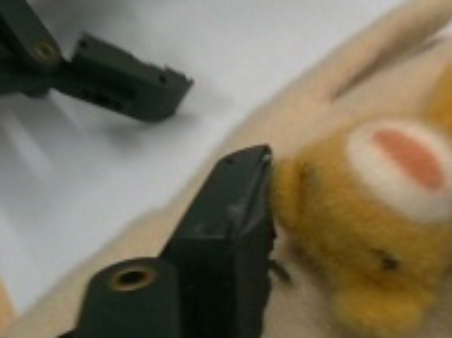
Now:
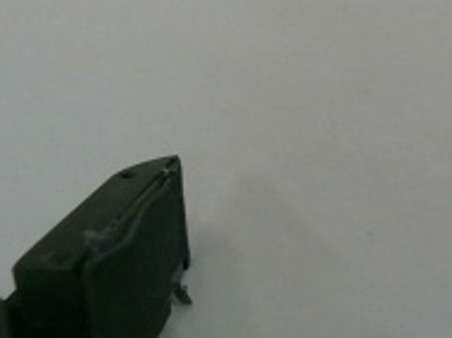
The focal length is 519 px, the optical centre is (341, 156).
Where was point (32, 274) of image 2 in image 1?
on the gripper
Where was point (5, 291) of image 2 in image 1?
on the gripper
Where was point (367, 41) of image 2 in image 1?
out of view
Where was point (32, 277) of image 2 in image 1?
on the gripper
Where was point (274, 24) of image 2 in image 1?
out of view
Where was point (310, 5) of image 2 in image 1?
out of view
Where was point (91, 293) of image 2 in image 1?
on the gripper
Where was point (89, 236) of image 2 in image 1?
on the gripper
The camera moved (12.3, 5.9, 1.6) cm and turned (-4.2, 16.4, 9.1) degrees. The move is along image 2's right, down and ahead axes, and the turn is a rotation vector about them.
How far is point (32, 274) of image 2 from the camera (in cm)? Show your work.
Match in image 1: it moves with the camera, so can't triangulate
Estimated depth: about 5.7 cm
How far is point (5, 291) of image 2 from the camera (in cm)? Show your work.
Match in image 1: it moves with the camera, so can't triangulate
Estimated depth: about 9.9 cm
